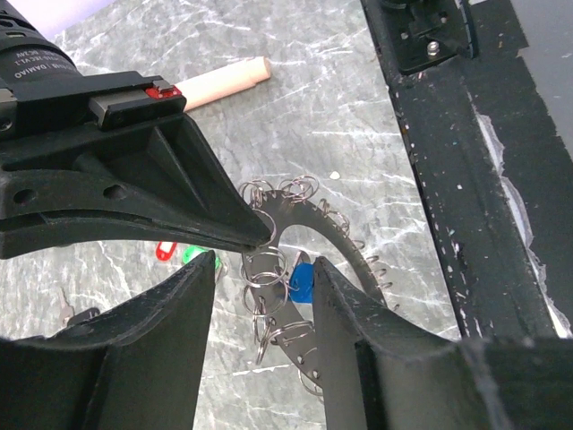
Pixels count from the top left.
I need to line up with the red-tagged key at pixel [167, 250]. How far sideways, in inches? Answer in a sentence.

The left/right gap between the gripper fingers and the red-tagged key at pixel [167, 250] measures 4.9 in left.

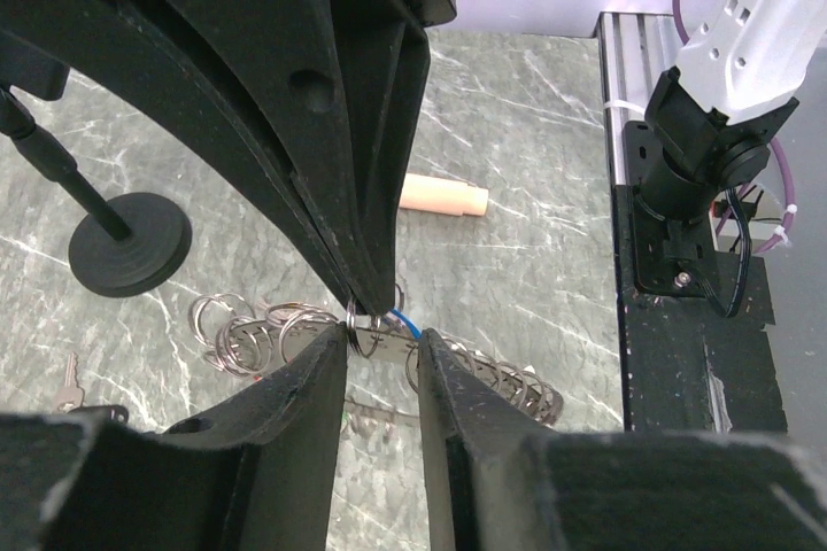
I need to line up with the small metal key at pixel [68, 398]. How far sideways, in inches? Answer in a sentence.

The left/right gap between the gripper fingers and the small metal key at pixel [68, 398] measures 10.5 in left.

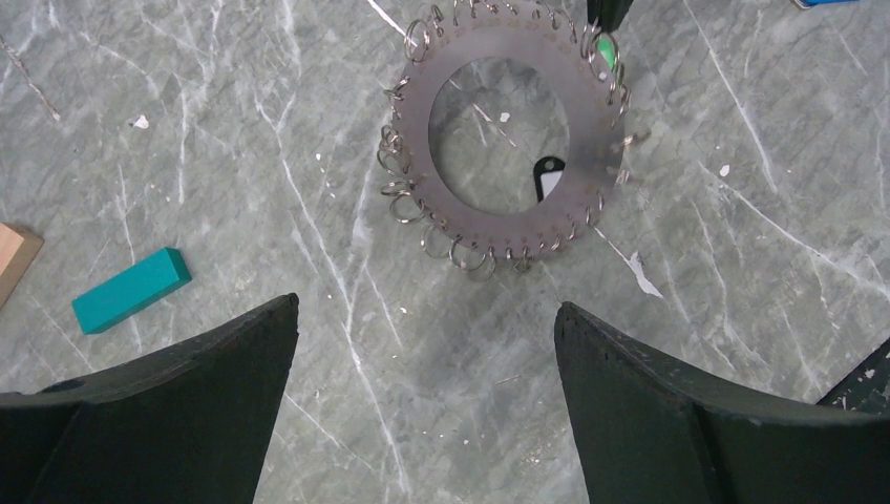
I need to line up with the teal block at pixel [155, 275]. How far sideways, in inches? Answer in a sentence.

The left/right gap between the gripper fingers and the teal block at pixel [155, 275] measures 7.3 in left.

